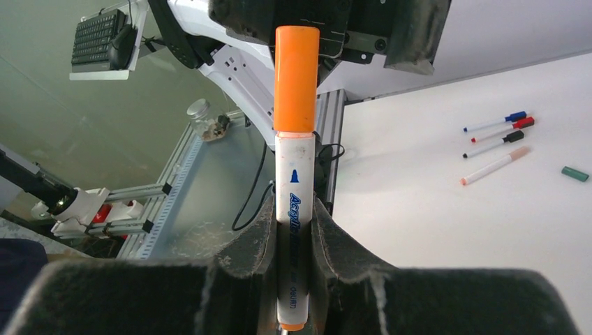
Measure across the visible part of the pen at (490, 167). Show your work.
Physical size: about 12.7 cm
Opposite edges: (462, 183), (528, 148)
Size in pixels = sqrt((528 - 462)^2 + (183 - 148)^2) = 75 px
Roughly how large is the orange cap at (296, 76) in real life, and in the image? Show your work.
Physical size: about 3.0 cm
Opposite edges: (294, 131), (298, 26)
Size in pixels = sqrt((298 - 294)^2 + (131 - 26)^2) = 105 px
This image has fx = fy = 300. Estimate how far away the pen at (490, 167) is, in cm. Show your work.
Distance = focal length * physical size / size in pixels = 300 * 12.7 / 75 = 50.8 cm
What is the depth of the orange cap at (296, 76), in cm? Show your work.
Distance = focal length * physical size / size in pixels = 300 * 3.0 / 105 = 8.6 cm
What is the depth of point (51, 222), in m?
0.91
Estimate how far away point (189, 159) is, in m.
0.93
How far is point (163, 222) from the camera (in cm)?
79.3
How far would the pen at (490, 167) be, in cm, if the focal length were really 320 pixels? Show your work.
Distance = focal length * physical size / size in pixels = 320 * 12.7 / 75 = 54.2 cm
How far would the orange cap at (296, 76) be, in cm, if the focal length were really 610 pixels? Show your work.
Distance = focal length * physical size / size in pixels = 610 * 3.0 / 105 = 17.4 cm
